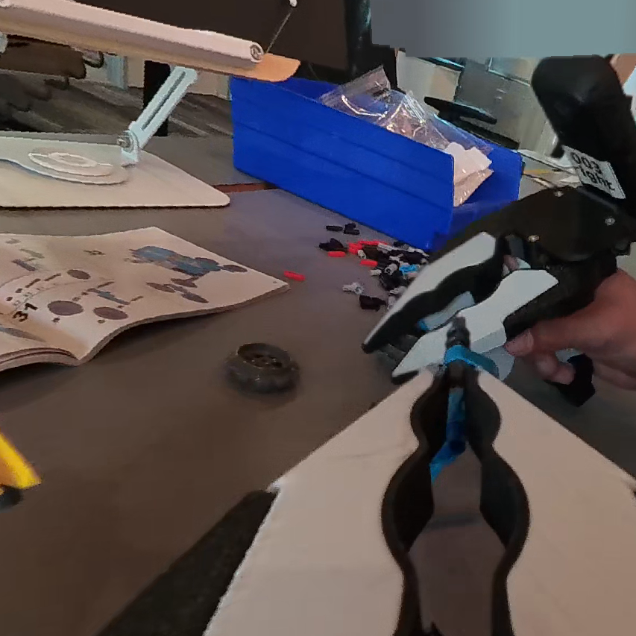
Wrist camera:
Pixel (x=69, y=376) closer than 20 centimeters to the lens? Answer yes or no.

no

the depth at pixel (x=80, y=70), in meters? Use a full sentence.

Pixel (x=80, y=70) appears at a camera distance of 2.781 meters.

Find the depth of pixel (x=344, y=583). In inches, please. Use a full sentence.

Pixel (x=344, y=583) is at a depth of 2.9 inches.

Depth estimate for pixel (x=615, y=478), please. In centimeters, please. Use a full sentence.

Pixel (x=615, y=478) appears at a camera distance of 8.6 centimeters.

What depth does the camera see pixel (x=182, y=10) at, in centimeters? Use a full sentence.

Pixel (x=182, y=10) is at a depth of 54.9 centimeters.

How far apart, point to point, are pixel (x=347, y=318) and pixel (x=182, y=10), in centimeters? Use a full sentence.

Measured in 3D, the distance from pixel (x=347, y=318) to pixel (x=182, y=10) is 26.9 centimeters.

